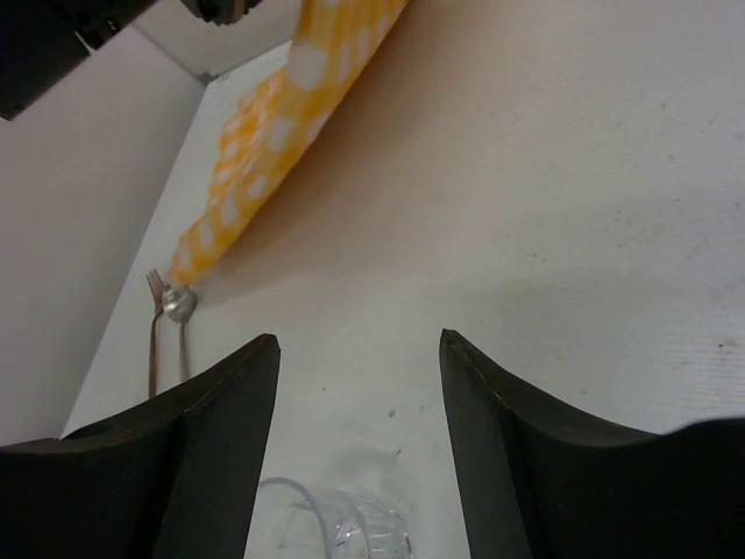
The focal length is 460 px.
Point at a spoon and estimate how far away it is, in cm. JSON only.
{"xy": [179, 299], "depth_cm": 52.9}
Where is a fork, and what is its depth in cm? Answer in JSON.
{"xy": [154, 278], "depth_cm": 61.0}
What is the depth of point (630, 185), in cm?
28.2
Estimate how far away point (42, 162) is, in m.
0.666
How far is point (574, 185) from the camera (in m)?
0.305
